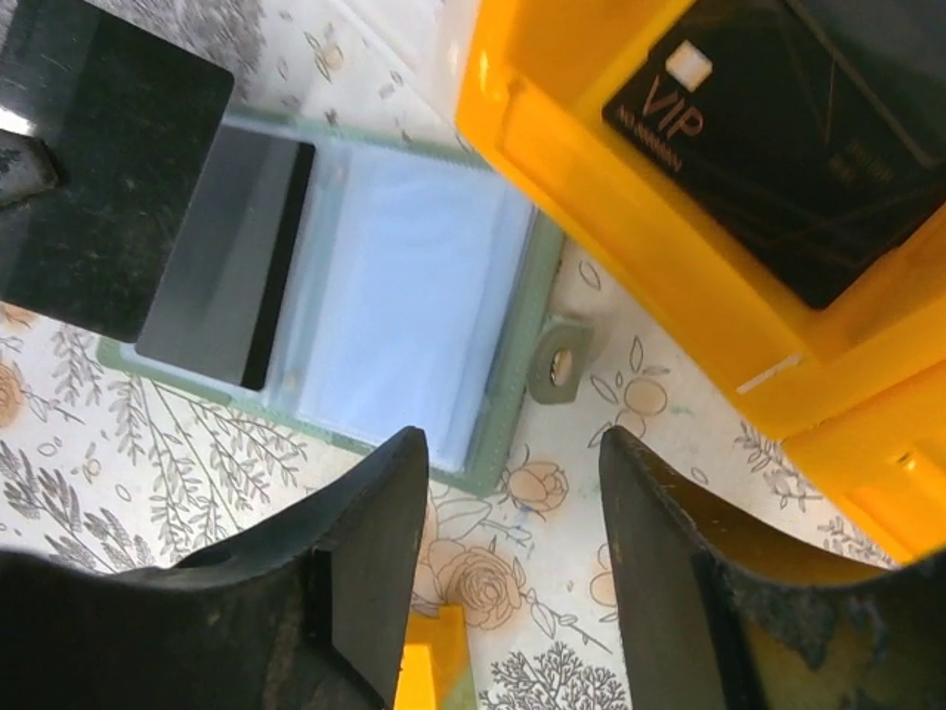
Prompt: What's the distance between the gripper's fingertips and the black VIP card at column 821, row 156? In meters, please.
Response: 0.115 meters

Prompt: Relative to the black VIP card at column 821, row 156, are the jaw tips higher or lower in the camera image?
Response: lower

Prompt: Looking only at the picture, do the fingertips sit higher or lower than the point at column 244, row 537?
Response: higher

